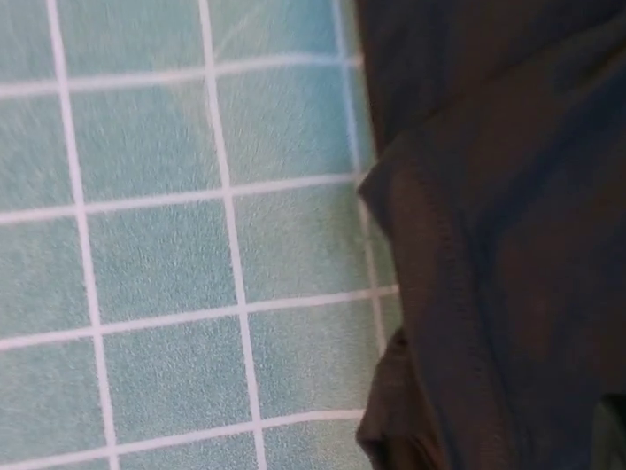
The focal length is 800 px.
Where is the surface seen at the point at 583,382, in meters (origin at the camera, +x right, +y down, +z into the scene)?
(0.084, 0.046, 0.243)

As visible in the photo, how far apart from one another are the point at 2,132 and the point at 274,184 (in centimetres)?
8.9

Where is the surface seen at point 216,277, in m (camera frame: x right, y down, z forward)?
(-0.033, 0.014, 0.272)

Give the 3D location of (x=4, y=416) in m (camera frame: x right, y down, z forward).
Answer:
(-0.099, 0.059, 0.264)

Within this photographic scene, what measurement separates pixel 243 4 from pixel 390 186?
8.1cm

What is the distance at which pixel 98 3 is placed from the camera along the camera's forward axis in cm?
26.8

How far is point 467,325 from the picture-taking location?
24.1 centimetres

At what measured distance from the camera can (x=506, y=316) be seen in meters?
0.241

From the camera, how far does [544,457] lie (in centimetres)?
24.5

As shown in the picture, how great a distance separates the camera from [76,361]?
10.51 inches

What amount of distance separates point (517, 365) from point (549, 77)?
0.090 meters

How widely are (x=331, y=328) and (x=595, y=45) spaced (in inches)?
4.99

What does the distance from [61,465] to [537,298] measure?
6.38 inches

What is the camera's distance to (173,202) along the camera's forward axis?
271 mm

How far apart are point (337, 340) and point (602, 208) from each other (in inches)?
3.85

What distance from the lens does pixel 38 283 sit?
0.266m

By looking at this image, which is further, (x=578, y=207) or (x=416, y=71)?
(x=416, y=71)

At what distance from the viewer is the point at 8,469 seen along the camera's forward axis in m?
0.264

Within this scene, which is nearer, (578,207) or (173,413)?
(578,207)

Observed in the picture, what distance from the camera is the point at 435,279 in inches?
9.43
